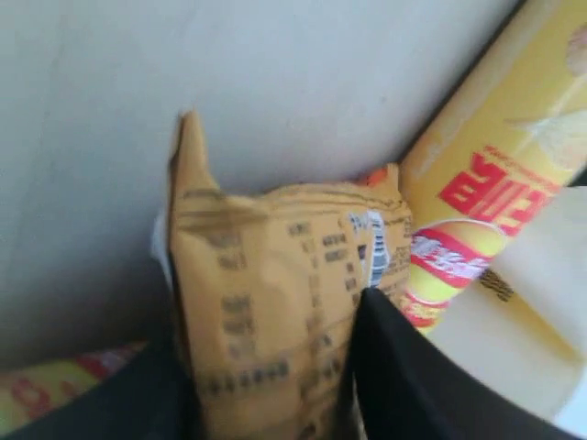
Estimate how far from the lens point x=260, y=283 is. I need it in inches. I'd estimate 3.0 in.
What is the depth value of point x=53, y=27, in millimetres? It's roughly 79 mm from the lens.
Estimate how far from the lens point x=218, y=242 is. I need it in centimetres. Approximately 7.4 cm.
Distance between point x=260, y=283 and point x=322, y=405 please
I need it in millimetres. Straight line: 29 mm.
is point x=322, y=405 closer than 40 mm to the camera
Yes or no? No.
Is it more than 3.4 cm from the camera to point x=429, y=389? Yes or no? Yes.
